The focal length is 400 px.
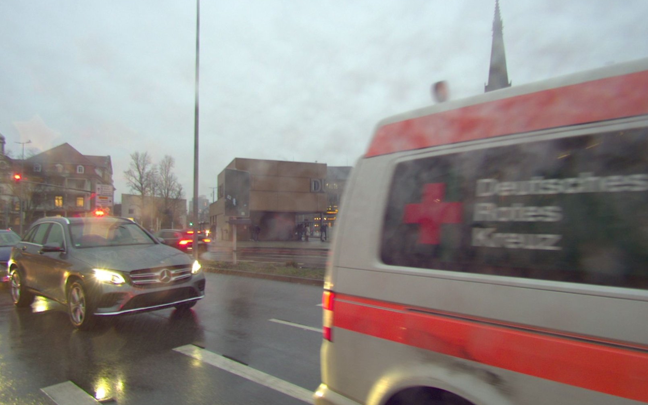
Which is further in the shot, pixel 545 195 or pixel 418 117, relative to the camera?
pixel 418 117

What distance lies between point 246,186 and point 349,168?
40.2ft

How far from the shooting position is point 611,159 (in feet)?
4.29

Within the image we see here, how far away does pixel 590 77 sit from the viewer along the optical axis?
164cm

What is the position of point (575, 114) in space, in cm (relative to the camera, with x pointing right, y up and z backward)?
(97, 33, -161)

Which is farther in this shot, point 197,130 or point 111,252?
point 197,130

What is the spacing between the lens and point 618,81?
158 cm

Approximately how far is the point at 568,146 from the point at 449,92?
63 cm

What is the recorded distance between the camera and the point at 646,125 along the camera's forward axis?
149 centimetres

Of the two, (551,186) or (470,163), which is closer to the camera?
(551,186)

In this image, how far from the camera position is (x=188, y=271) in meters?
6.12

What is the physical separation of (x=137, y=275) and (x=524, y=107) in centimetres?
530

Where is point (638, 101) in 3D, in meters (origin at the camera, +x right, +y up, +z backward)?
(1.14, 0.36, -1.52)

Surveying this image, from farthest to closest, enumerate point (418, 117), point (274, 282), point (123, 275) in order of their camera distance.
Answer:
point (274, 282), point (123, 275), point (418, 117)

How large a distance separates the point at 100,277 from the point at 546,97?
18.6ft

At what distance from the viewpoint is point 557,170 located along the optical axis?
1.42 m

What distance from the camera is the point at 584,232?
1523mm

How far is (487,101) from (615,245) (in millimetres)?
787

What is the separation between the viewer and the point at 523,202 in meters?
1.48

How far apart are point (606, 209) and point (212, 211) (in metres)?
53.7

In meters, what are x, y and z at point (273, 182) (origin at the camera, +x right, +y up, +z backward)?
(-4.85, 1.80, -37.84)

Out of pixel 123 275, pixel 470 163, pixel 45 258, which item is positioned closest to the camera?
pixel 470 163

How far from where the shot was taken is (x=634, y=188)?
1465 mm
